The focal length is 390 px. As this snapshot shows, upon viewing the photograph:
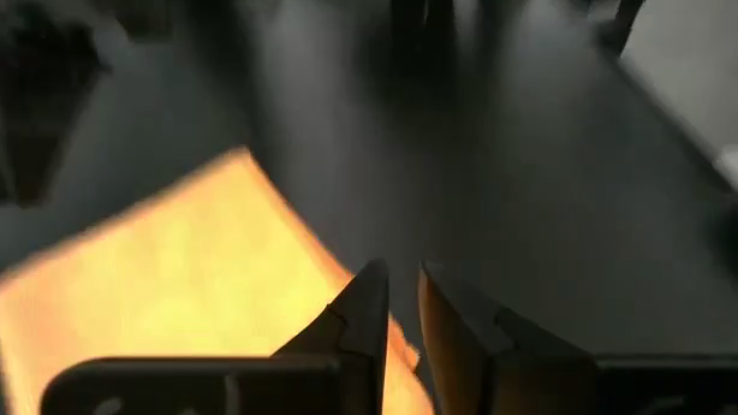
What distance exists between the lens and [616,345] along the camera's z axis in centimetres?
18.0

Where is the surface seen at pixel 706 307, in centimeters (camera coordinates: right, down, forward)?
(16.4, 4.9, 18.7)

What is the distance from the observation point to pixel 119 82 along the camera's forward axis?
0.999 feet

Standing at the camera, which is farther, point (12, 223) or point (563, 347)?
point (12, 223)

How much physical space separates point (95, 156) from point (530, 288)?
28.9 centimetres

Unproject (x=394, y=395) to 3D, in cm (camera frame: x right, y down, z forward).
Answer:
(1.2, 8.5, 17.5)

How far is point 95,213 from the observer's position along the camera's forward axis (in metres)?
0.239

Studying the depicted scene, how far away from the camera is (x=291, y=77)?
296 millimetres

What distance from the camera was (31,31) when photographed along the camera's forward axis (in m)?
0.170

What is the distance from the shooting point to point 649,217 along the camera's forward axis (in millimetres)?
215

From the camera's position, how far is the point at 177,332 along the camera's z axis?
7.68 inches

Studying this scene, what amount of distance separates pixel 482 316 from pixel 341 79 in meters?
0.252

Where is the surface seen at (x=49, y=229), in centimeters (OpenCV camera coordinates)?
(-19.6, 1.3, 23.5)

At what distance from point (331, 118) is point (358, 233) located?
0.093 m

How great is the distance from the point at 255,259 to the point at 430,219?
101 millimetres

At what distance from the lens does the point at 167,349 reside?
0.189 meters

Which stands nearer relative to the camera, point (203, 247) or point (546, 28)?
point (203, 247)

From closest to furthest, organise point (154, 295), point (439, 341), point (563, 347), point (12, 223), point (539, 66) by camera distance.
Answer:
point (563, 347) → point (439, 341) → point (154, 295) → point (12, 223) → point (539, 66)

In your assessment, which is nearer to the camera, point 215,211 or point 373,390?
point 373,390

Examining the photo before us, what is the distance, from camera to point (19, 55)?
171 millimetres

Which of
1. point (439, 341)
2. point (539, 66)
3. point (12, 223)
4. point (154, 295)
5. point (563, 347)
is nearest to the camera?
point (563, 347)

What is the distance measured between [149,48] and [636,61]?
38.4cm

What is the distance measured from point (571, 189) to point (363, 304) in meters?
0.196
